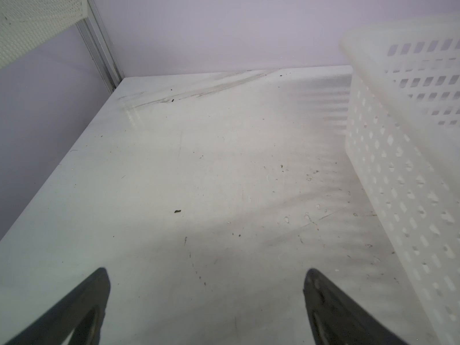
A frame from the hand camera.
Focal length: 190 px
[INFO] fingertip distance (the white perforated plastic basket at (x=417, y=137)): 5.2 inches
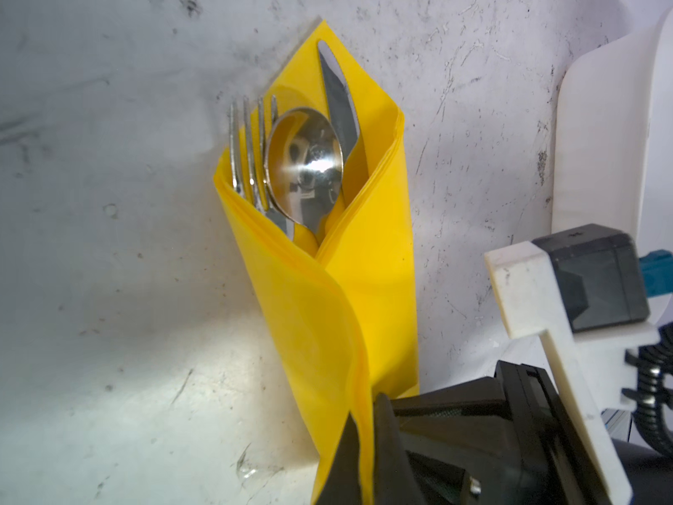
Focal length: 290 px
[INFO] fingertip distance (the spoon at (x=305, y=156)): 3.6 inches
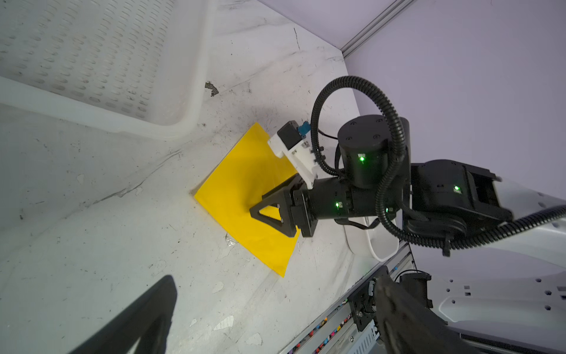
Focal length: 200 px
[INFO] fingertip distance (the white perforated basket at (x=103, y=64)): 13.5 inches
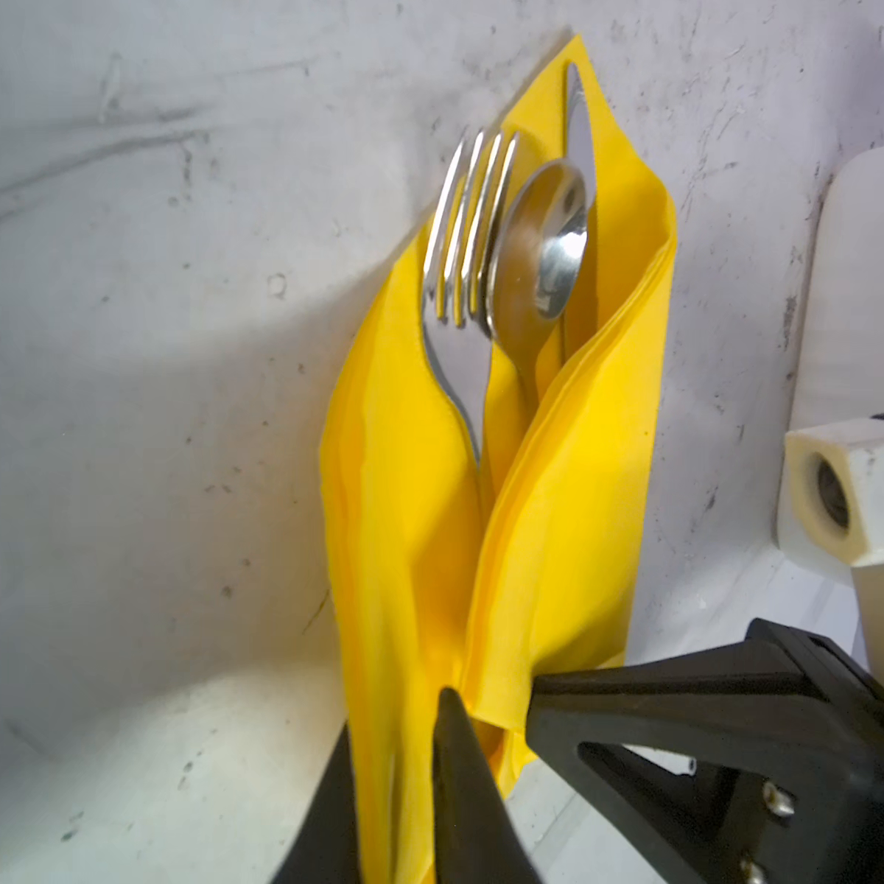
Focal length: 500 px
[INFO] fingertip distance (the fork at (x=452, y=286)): 3.5 inches
